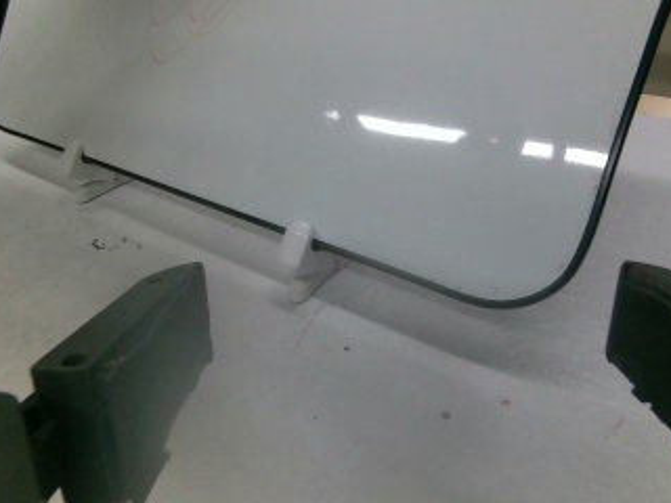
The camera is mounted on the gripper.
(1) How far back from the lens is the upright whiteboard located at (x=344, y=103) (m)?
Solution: Approximately 0.19 meters.
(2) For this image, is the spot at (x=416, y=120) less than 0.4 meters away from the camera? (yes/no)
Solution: Yes.
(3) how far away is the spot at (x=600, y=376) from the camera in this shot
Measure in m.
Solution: Approximately 0.16 meters.
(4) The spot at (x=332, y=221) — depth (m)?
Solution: Approximately 0.19 meters.
